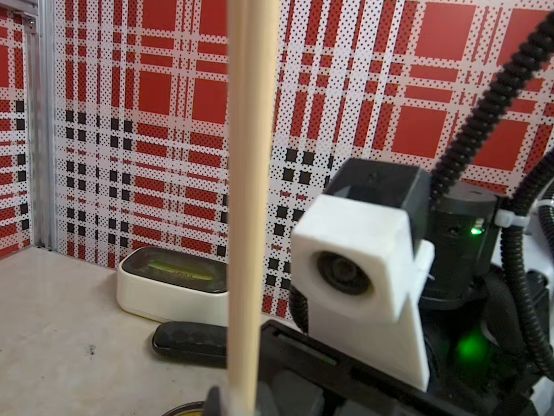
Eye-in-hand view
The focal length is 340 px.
**Is the separation between the surface at column 400, row 220 and the camera under 0.3 meters? Answer yes or no.**
yes

**Is the separation between the surface at column 91, row 161 and the camera under 2 meters? Answer yes or no.**
yes

**Is the separation between the surface at column 80, row 194 and the camera under 0.5 meters? Answer yes or no.**
no

**Is the separation between the surface at column 166, row 226 and the camera under 1 meter? Answer yes or no.**
yes

**Is the separation between the surface at column 377, row 356 and the camera under 0.2 meters? Answer yes or no.**
yes

**Is the separation between the surface at column 322, row 296 and the camera under 0.07 meters? Answer yes or no.**
no

